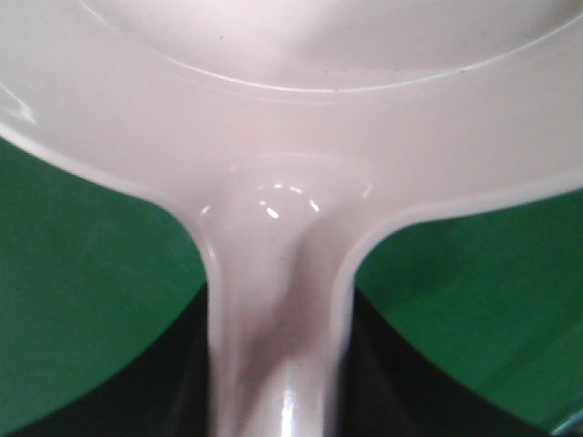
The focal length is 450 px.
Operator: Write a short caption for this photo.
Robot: Close-up of a shiny, pale pink object on green
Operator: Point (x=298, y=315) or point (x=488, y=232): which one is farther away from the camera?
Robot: point (x=488, y=232)
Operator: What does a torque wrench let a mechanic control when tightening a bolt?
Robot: How much turning force is applied
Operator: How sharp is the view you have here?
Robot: Rather soft and blurry
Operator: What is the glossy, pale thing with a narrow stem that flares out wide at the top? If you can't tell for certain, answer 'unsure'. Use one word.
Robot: Unsure
